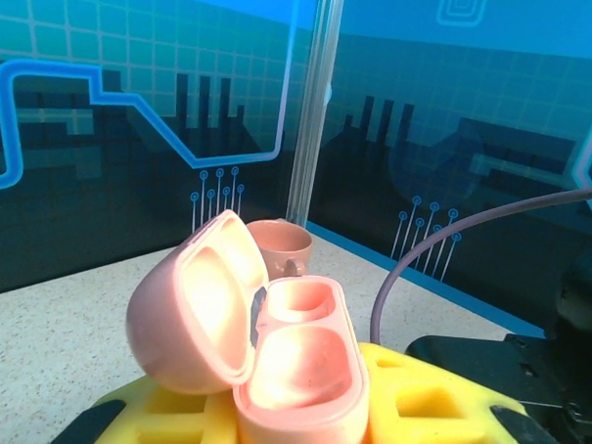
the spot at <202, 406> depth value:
6.3cm.
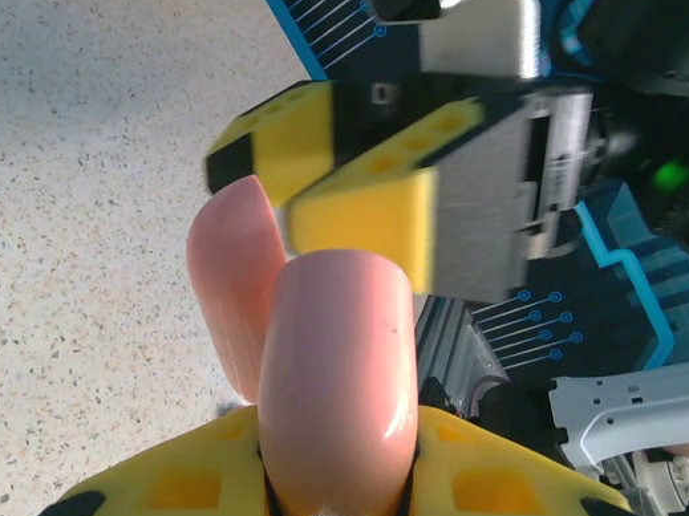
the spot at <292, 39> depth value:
68.3cm.
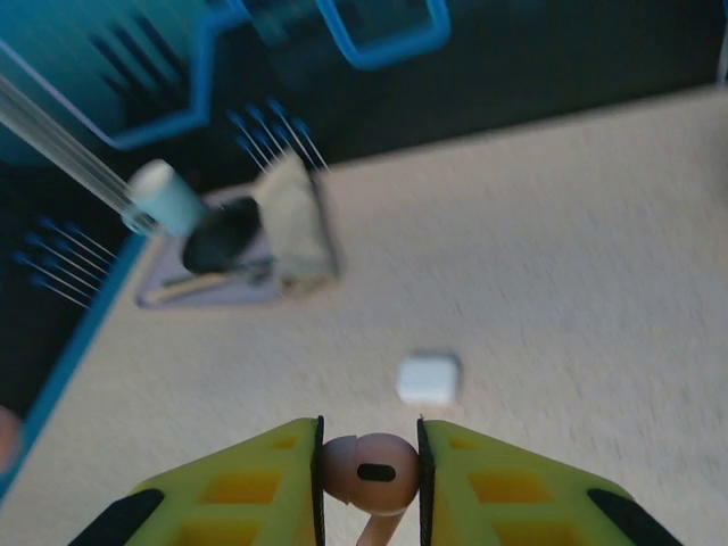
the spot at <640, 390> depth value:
35.2cm.
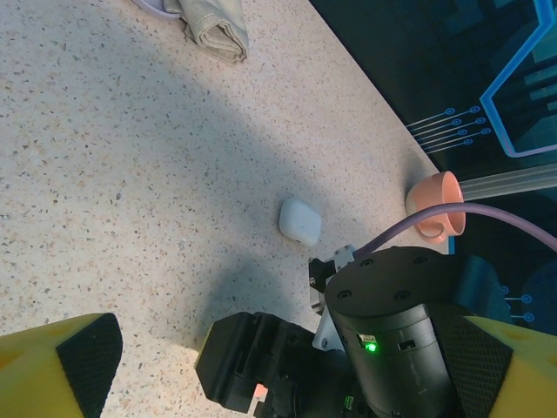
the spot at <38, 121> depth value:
22.3cm.
